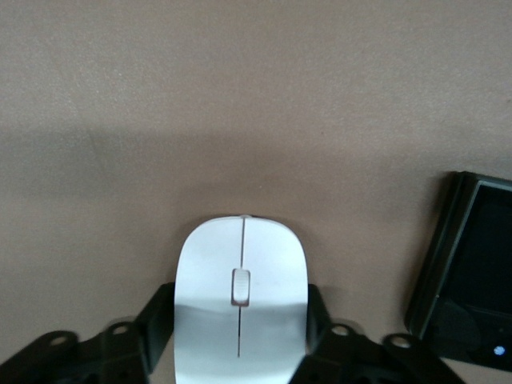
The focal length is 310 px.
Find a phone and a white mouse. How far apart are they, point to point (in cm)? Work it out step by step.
Phone: at (470, 288), depth ≈ 13.1 cm
White mouse: at (241, 272), depth ≈ 12.9 cm
Gap across the image ≈ 9.8 cm
Depth gap = 13.1 - 12.9 = 0.2 cm
Distance = √(gap across the image² + depth gap²) = √(9.8² + 0.2²) = 9.8 cm
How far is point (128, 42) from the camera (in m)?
0.13
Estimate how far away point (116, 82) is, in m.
0.13
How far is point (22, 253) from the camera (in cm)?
14.7
